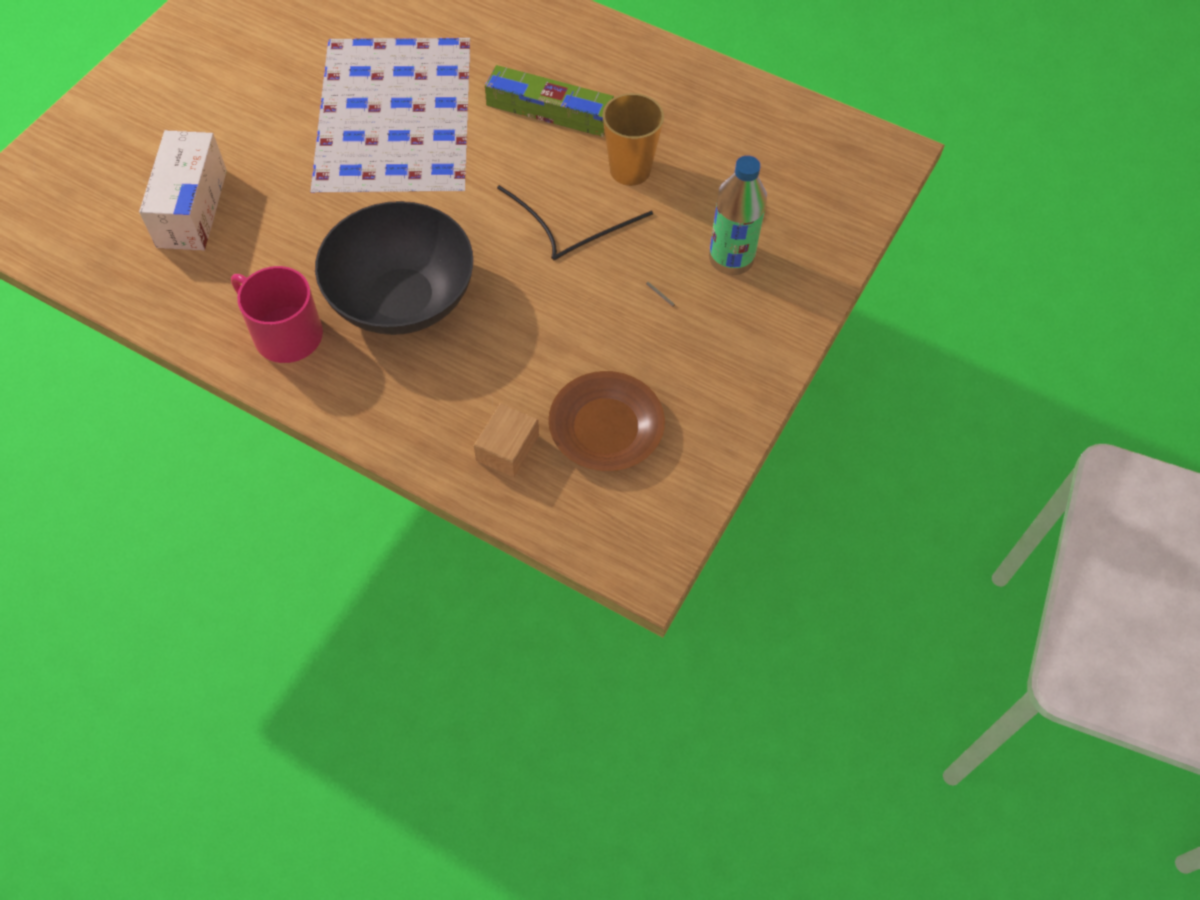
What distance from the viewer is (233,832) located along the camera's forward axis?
6.292 ft

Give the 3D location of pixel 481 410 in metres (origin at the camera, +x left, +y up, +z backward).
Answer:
(0.145, 0.048, -1.471)

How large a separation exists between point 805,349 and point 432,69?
703 mm

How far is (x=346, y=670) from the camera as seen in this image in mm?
2052

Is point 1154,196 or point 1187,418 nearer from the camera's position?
point 1187,418

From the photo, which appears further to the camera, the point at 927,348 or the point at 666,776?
the point at 927,348

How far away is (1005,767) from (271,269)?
55.53 inches

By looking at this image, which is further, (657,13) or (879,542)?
(657,13)

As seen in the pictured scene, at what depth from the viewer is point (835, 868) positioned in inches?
75.07

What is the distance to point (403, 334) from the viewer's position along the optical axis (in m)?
1.525

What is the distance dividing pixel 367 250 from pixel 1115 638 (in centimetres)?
112.4

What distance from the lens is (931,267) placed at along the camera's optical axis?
8.201ft

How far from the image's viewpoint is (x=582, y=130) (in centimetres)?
169.7

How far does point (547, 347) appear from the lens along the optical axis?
1.519 metres

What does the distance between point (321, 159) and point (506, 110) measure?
0.271 m

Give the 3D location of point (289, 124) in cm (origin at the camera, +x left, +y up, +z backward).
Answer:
(44.0, 46.1, -169.7)

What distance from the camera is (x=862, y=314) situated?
7.997 ft
